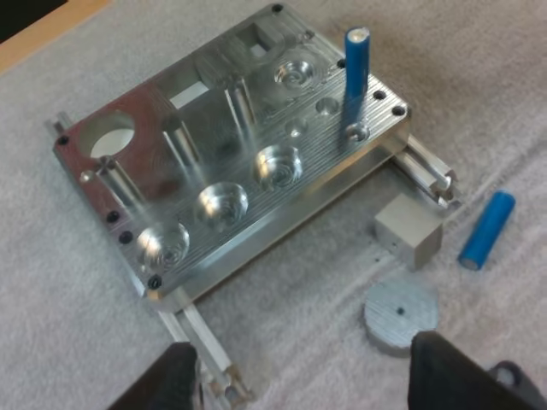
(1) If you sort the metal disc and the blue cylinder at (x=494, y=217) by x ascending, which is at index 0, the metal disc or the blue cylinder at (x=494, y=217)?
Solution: the metal disc
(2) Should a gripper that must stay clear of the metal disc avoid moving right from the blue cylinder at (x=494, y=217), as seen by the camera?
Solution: no
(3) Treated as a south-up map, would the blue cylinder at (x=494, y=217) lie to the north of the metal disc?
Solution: no
